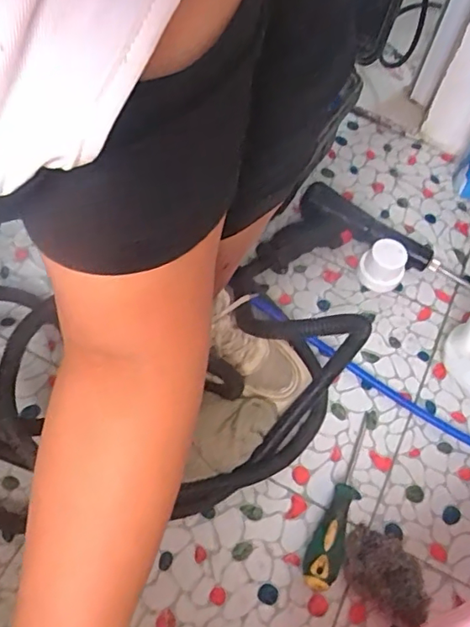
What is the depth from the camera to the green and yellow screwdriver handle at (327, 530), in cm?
53.5
